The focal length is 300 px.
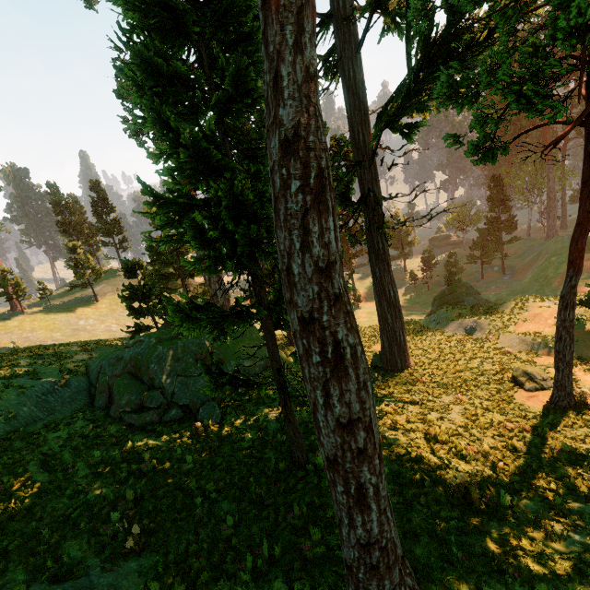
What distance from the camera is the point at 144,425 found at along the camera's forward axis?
42.4 ft

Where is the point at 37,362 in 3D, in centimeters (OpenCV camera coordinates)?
(-1559, 410, 1784)

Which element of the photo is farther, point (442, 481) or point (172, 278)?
point (172, 278)

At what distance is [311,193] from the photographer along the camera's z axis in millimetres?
3410

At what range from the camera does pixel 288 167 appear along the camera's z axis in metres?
3.38

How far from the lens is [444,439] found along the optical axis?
10078 mm

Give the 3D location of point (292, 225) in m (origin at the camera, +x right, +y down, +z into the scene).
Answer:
(-0.03, -0.83, 3.53)

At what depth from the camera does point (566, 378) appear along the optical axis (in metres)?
12.4

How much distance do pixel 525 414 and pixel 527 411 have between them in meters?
0.33

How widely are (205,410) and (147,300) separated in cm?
1390

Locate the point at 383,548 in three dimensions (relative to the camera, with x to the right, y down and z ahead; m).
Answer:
(1.34, 3.87, 4.49)

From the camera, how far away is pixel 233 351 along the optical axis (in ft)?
77.3

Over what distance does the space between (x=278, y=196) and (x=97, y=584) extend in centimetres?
863

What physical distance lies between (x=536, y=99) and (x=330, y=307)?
28.0 ft

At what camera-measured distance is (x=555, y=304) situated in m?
24.0

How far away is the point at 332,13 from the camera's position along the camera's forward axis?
16.7 m

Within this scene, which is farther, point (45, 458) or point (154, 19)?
point (45, 458)

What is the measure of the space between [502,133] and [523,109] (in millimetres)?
68617

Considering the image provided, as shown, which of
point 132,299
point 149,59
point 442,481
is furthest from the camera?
point 132,299

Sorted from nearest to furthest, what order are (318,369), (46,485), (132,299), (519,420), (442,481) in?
(318,369)
(442,481)
(46,485)
(519,420)
(132,299)

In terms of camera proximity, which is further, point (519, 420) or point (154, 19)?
point (519, 420)

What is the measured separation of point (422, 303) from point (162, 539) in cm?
4668

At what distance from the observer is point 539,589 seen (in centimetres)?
525
